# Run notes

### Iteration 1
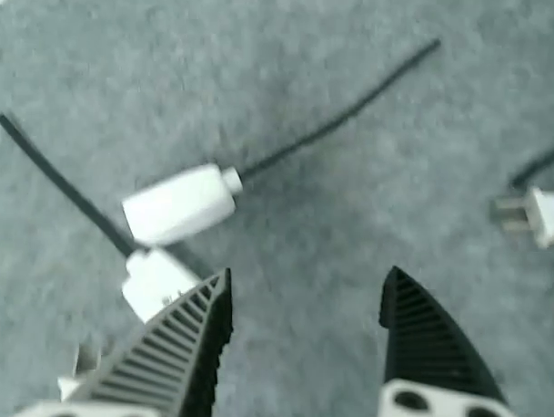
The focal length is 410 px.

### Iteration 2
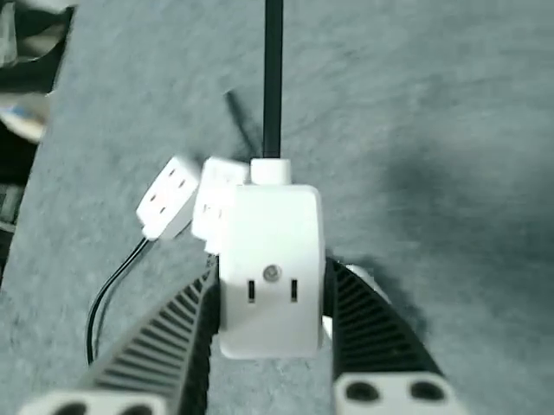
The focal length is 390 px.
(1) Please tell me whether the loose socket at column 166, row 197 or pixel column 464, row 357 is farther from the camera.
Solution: loose socket at column 166, row 197
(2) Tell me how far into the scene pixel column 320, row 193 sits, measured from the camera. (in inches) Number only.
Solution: 8.8
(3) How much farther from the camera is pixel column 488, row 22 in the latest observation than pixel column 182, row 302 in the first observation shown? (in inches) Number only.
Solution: 3.5
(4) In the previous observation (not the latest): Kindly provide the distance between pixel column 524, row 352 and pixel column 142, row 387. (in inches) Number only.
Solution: 6.7
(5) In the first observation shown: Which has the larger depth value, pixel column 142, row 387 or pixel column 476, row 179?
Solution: pixel column 476, row 179
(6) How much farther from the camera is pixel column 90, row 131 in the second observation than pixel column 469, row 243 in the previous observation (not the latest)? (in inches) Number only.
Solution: 6.7
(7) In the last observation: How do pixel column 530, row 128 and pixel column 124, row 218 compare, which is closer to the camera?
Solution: pixel column 530, row 128
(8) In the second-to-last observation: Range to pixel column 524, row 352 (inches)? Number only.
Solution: 7.2
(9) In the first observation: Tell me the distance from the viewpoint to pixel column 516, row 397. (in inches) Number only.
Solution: 7.1
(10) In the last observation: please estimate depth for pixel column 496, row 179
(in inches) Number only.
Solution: 7.2
